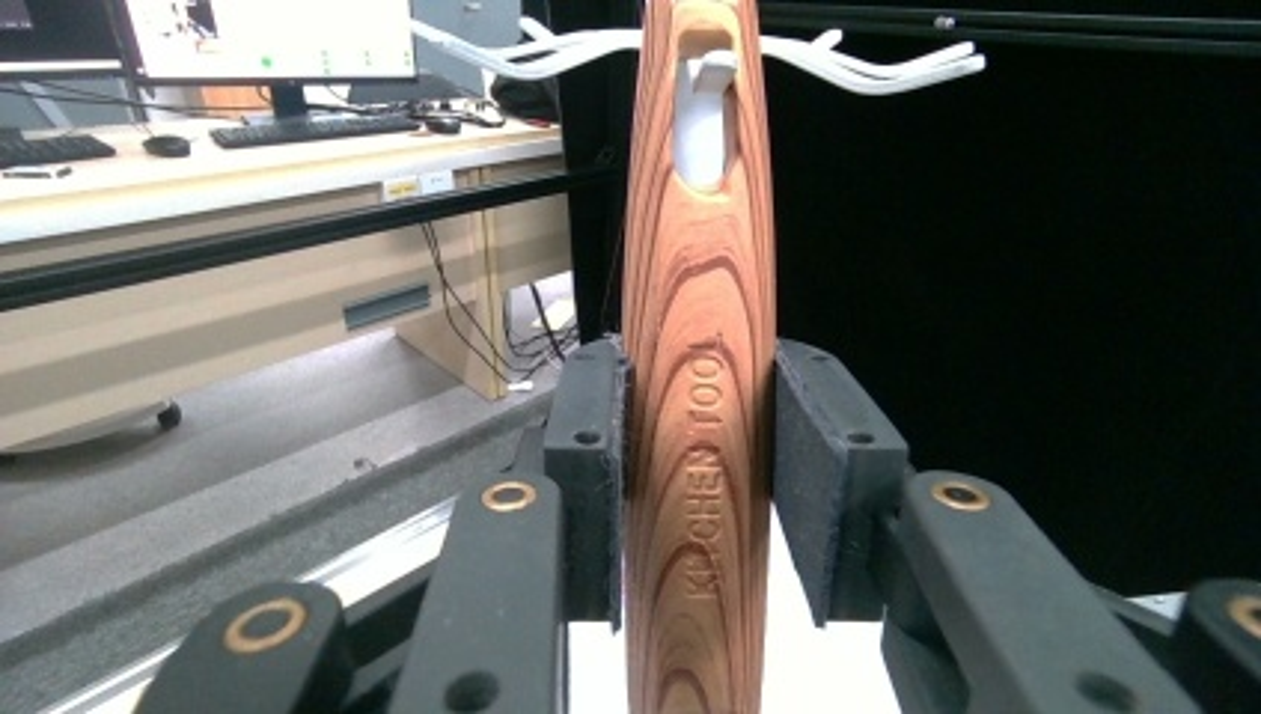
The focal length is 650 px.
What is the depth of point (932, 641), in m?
0.067
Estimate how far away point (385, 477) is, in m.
1.604
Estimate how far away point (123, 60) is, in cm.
134.3
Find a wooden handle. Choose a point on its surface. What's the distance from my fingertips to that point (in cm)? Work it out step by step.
Where the fingertips would meet: pixel (685, 400), depth ≈ 11.4 cm
Wooden handle: pixel (697, 301), depth ≈ 9.7 cm
Ahead = object depth − fingertip depth = 9.7 − 11.4 = -1.7 cm
Right of the fingertips ≈ 0.0 cm
Down from the fingertips ≈ -1.6 cm
Straight-line distance = √(ahead² + right² + down²) = √((-1.7)² + 0.0² + (-1.6)²) = 2.3 cm
